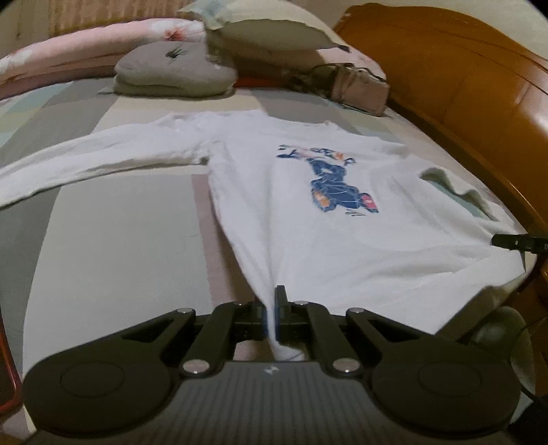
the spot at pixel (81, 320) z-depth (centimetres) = 15
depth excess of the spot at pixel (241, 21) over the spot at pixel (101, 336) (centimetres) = 35
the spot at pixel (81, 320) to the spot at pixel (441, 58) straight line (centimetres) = 129
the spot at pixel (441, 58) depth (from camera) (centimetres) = 69
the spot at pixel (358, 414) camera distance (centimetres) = 4
